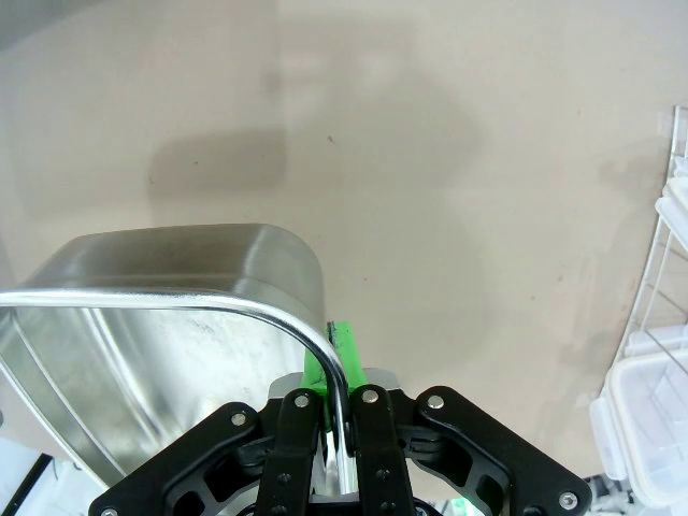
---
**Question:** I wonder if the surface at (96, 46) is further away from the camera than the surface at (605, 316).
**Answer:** No.

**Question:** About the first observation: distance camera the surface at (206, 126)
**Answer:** Around 229 millimeters.

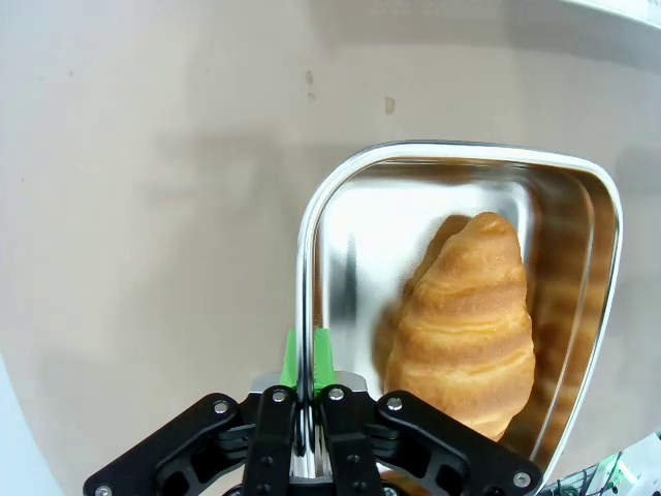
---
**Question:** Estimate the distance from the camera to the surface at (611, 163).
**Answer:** Around 266 millimeters.

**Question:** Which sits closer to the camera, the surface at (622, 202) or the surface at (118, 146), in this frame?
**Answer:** The surface at (118, 146).

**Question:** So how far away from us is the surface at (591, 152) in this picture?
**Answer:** Around 263 millimeters.

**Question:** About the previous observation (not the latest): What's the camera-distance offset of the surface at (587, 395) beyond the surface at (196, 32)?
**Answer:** Around 118 millimeters.

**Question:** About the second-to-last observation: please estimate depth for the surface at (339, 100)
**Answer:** Around 222 millimeters.

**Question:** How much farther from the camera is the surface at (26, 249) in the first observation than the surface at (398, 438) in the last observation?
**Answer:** 174 millimeters.

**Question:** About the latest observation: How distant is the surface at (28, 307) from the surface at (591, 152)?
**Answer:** Around 511 millimeters.

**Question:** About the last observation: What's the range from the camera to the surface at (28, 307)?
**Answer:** Around 252 millimeters.

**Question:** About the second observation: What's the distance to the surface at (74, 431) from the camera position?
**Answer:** Around 277 millimeters.

